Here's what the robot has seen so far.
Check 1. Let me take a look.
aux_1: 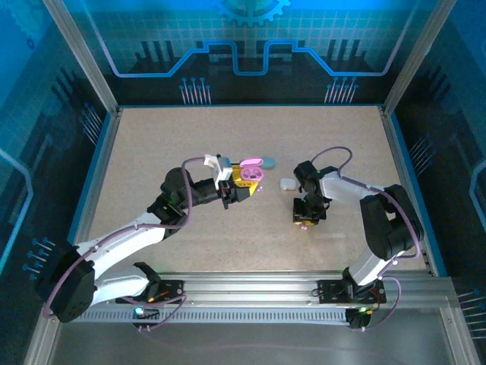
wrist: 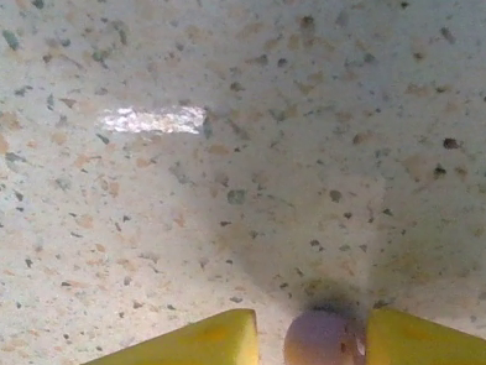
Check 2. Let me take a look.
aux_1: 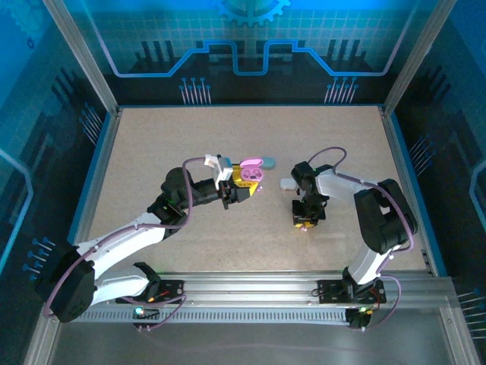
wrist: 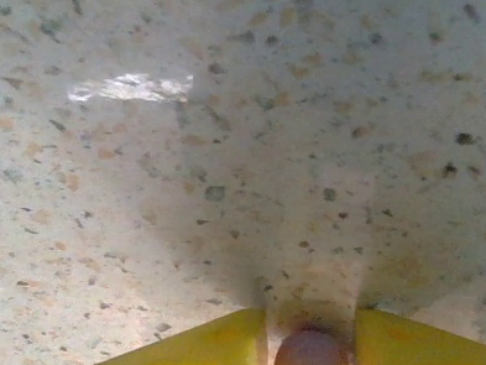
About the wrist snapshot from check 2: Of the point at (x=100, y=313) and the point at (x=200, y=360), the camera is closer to the point at (x=200, y=360).
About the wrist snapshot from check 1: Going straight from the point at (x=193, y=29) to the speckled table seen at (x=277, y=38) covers 13 mm.
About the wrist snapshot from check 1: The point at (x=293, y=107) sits 74 mm from the camera.
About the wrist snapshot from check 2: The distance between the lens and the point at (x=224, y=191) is 76 mm.
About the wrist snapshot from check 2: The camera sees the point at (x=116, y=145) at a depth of 74 mm.
